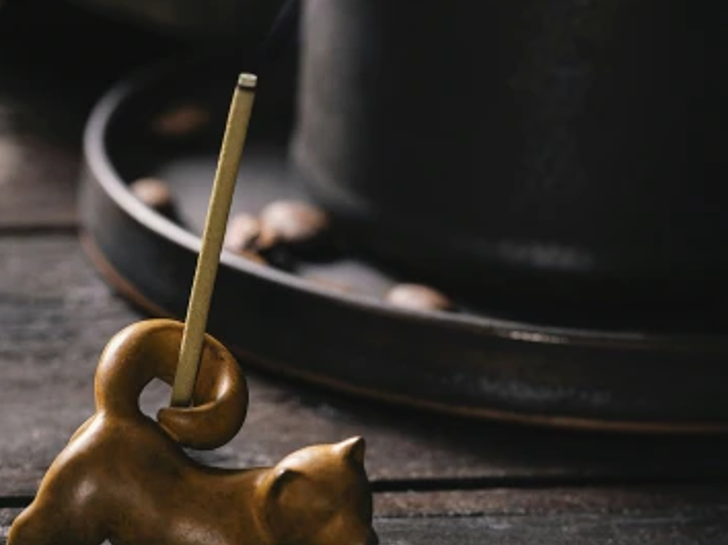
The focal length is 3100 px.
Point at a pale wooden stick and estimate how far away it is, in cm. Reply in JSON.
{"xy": [214, 241], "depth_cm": 33.4}
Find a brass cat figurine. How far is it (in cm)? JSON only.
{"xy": [202, 502], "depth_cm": 33.5}
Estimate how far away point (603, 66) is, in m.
0.398
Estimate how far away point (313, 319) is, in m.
0.407
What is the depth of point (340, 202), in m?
0.427
